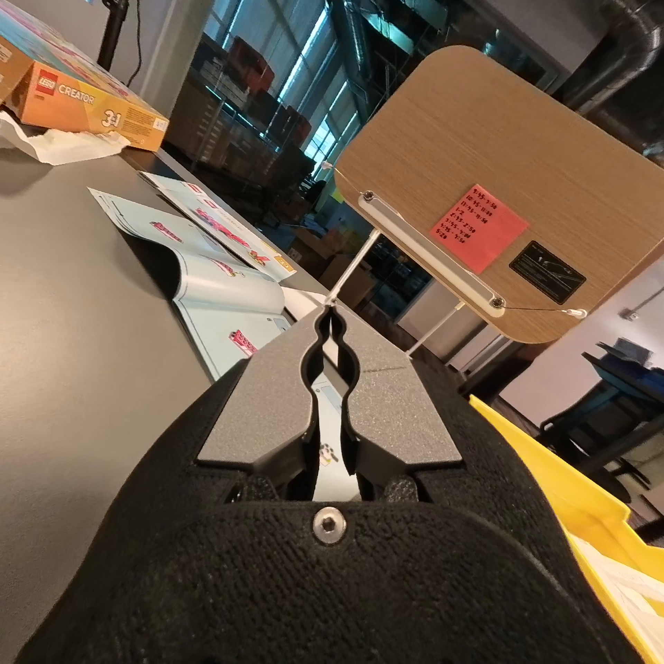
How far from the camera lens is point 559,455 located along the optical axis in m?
2.059

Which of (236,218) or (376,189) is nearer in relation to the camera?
(376,189)

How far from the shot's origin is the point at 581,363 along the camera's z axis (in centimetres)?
407.2

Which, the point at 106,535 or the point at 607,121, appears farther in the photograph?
the point at 607,121

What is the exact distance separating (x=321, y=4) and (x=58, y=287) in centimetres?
614.8

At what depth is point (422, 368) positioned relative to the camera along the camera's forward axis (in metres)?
0.092

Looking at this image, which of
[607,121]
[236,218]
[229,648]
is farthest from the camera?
[607,121]

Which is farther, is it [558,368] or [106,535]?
[558,368]

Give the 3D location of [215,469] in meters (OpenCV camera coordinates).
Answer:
(-0.027, 0.031, 0.064)

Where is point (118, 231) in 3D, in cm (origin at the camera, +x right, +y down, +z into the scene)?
(-19.6, -9.3, 25.6)

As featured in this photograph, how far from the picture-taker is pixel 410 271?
4.219 metres

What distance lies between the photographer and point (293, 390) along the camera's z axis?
8.4 centimetres

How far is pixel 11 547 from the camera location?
0.295 feet

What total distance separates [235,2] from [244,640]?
16.227ft

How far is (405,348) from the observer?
3373 mm

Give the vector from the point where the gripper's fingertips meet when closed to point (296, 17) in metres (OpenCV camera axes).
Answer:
(-0.498, -4.369, 3.729)

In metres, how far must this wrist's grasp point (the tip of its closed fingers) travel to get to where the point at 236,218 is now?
0.468

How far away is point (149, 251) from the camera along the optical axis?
0.262 meters

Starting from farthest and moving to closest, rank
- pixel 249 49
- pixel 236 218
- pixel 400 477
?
pixel 249 49 > pixel 236 218 > pixel 400 477

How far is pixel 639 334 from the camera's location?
155.01 inches

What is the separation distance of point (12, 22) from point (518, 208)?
1.939 feet

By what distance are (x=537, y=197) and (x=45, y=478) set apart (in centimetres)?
45.2

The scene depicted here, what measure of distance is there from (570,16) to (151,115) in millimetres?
2942

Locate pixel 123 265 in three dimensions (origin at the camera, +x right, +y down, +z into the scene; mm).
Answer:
(-168, -54, 225)

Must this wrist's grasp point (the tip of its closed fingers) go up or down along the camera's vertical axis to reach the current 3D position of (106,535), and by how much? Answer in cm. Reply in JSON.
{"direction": "down", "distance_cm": 5.2}

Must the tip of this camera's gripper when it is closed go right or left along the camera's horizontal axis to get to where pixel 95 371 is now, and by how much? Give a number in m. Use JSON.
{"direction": "left", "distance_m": 0.125}

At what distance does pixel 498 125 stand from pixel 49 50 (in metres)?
0.520
